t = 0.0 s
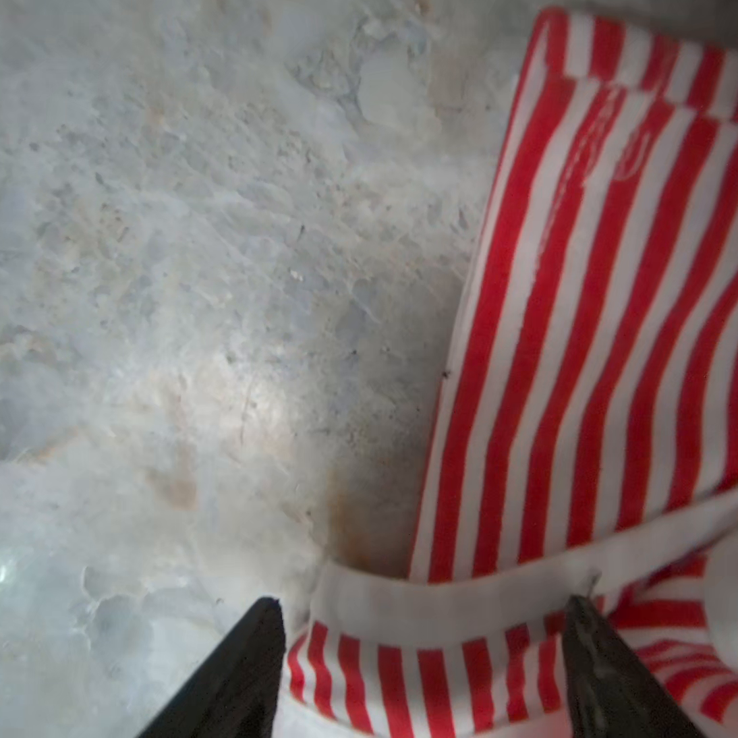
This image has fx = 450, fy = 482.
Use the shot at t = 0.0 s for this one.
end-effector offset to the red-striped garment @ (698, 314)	right: 2.3 inches / up: 2.2 inches / forward: 0.9 inches
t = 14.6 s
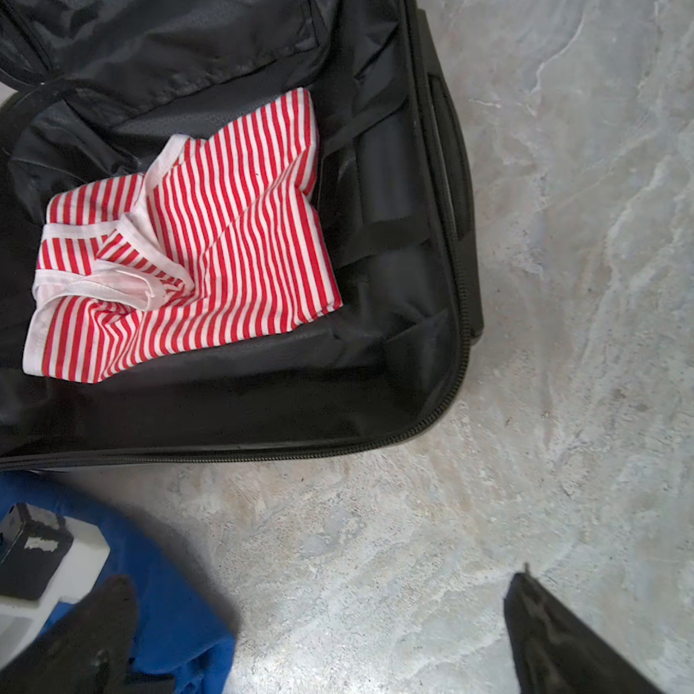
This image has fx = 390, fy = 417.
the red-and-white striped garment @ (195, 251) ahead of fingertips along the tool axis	11.6 inches
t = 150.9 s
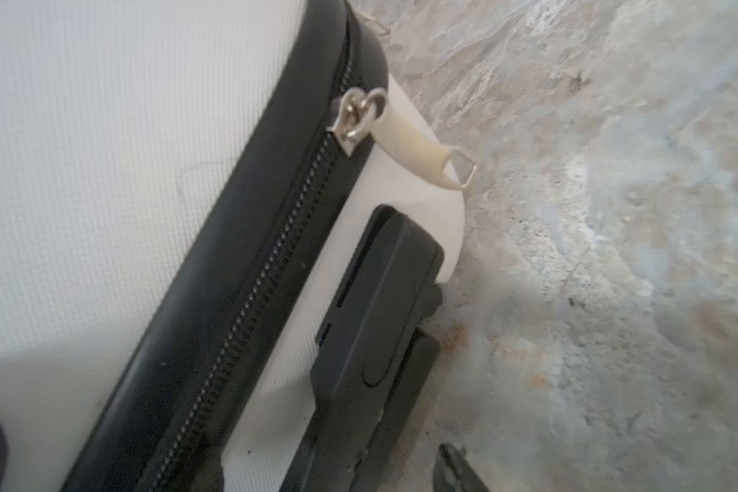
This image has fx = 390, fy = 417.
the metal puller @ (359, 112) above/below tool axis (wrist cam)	up: 2.8 inches
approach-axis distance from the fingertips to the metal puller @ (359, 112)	1.4 inches
